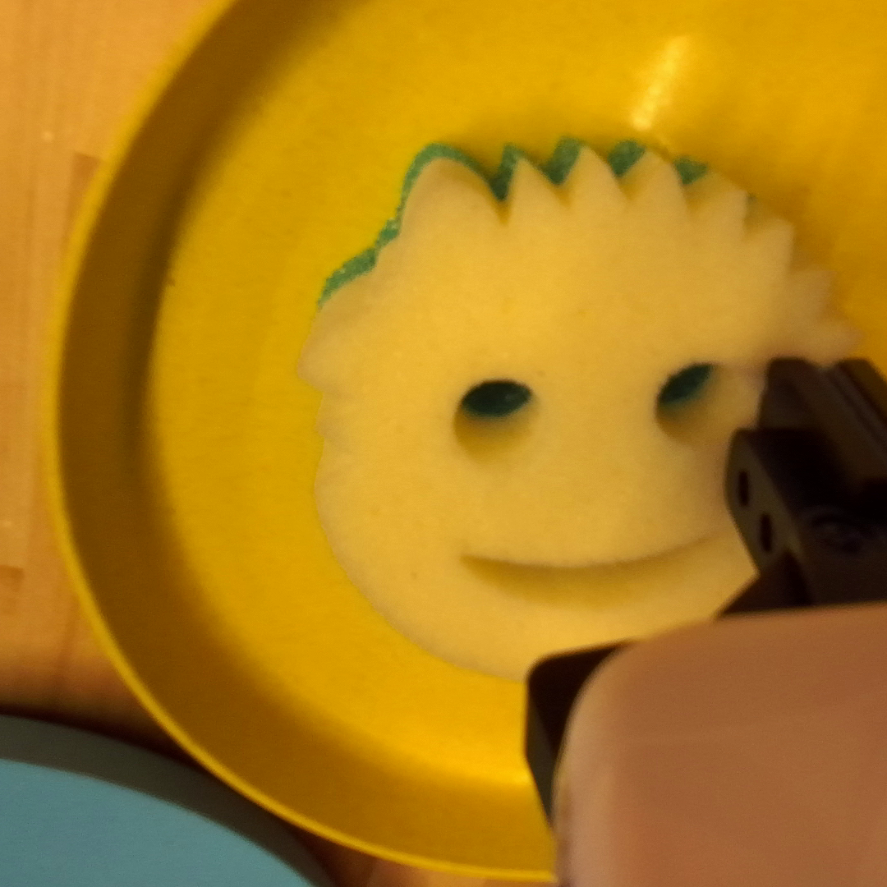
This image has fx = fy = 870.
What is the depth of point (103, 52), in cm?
15.2
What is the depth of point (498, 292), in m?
0.142
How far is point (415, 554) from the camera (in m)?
0.161
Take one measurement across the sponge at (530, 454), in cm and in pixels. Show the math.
True span ~ 10.1 cm
Opposite edges: (445, 660), (656, 152)
Apparent span = sqrt((656 - 445)**2 + (660 - 152)**2) = 550 px
